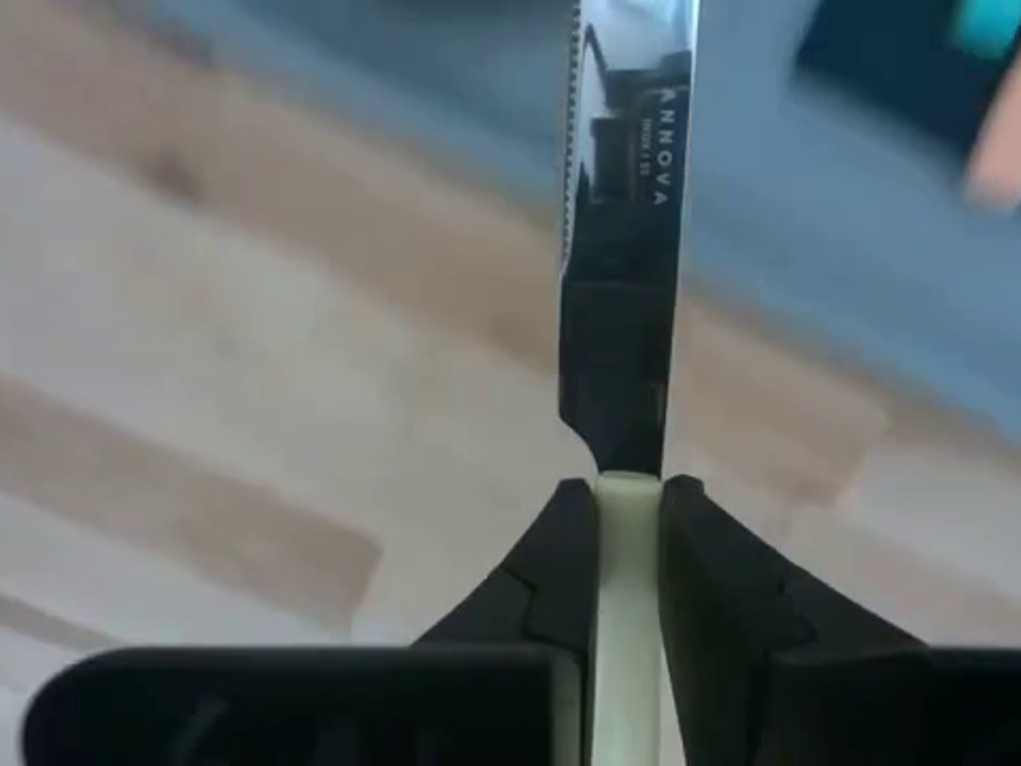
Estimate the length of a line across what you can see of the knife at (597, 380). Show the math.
Actual span ≈ 1.5 cm
Edges: (559, 378), (665, 384)
Span in the image = √((665 − 559)² + (384 − 378)²) = 106 px
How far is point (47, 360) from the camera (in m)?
0.246
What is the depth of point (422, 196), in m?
0.230
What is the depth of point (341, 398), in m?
0.249
